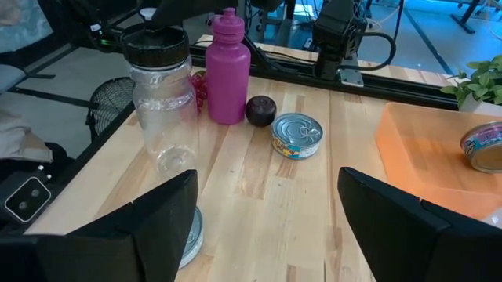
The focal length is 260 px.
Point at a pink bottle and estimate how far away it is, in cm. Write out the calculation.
Location: (227, 53)
Edge pixels: (206, 66), (249, 66)
Size in the image = 249 − 206 = 43 px
Real size ≈ 6.9 cm
Distance = focal length × real size ÷ size in the image = 260 × 6.9 ÷ 43 = 41.7 cm
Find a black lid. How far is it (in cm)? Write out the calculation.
Location: (155, 47)
Edge pixels: (121, 43), (188, 43)
Size in the image = 188 − 121 = 67 px
Real size ≈ 6.3 cm
Distance = focal length × real size ÷ size in the image = 260 × 6.3 ÷ 67 = 24.4 cm
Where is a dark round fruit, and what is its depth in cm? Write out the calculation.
Location: (260, 106)
Edge pixels: (261, 95), (261, 126)
Size in the image = 126 − 95 = 31 px
Real size ≈ 5.5 cm
Distance = focal length × real size ÷ size in the image = 260 × 5.5 ÷ 31 = 46.1 cm
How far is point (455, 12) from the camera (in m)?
3.76
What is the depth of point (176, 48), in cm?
25.0
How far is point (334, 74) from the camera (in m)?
0.57
